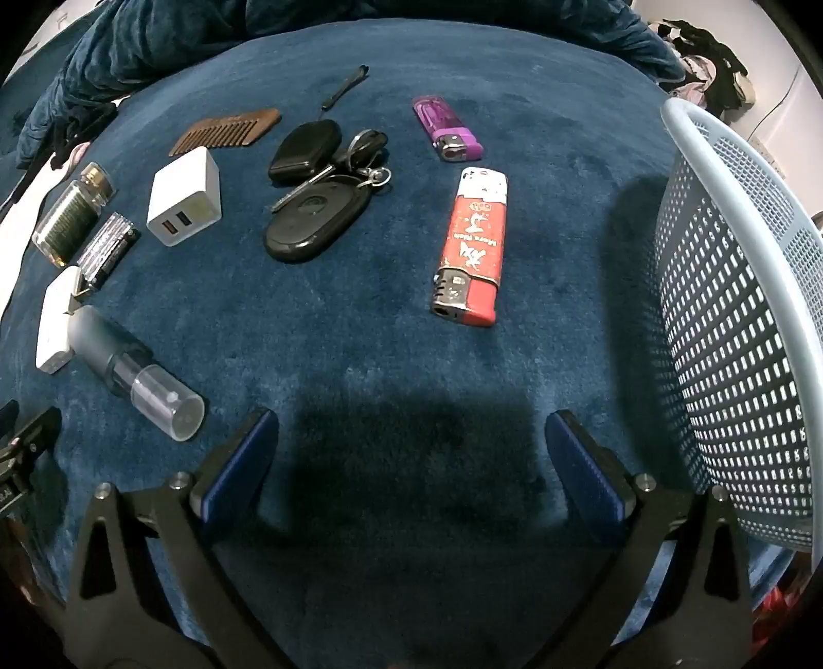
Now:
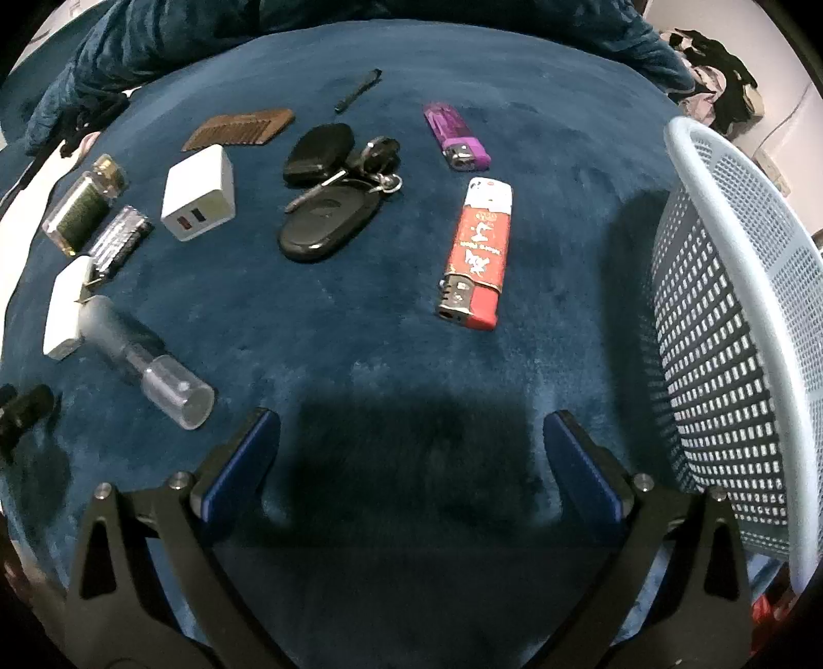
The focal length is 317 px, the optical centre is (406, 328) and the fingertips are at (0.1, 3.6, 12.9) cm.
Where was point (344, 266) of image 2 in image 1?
[333, 265]
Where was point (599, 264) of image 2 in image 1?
[599, 253]
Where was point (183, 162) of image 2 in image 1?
[168, 166]
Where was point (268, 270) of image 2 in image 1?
[256, 273]
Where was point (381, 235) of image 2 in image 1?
[372, 231]
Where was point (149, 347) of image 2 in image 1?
[137, 357]
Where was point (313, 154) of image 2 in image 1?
[299, 152]
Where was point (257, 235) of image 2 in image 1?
[244, 237]
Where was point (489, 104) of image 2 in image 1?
[481, 96]
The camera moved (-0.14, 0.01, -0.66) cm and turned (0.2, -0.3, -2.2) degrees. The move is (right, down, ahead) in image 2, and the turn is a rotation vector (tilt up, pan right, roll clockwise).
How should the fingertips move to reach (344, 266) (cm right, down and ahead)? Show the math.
Same point in image 1: (333, 265)
Lens distortion: small
With the camera's turn undone = (333, 265) rotated by (-0.2, 0.3, 2.2) degrees = (337, 264)
Shift in x = 337 − 344 = -7 px, too small to triangulate
Depth by eye ≈ 13.6 cm
Right of the camera = (x − centre x) × depth ÷ focal length = (344 − 406) × 13.6 ÷ 317 = -2.7 cm
Down from the camera = (y − centre y) × depth ÷ focal length = (266 − 328) × 13.6 ÷ 317 = -2.7 cm
Offset = (right, down, depth) − fingertips = (-2.7, -2.7, 13.6) − (0.1, 3.6, 12.9) = (-2.8, -6.3, 0.7) cm
Between the fingers? no
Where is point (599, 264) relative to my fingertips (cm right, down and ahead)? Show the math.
Same point in image 1: (599, 253)
Lens distortion: too large to triangulate
Depth by eye ≈ 13.8 cm
Right of the camera ≈ 9.9 cm
Down from the camera ≈ -3.3 cm
Offset = (right, down, depth) − fingertips = (9.9, -3.3, 13.8) − (0.1, 3.6, 12.9) = (9.8, -6.9, 0.9) cm
Between the fingers? no
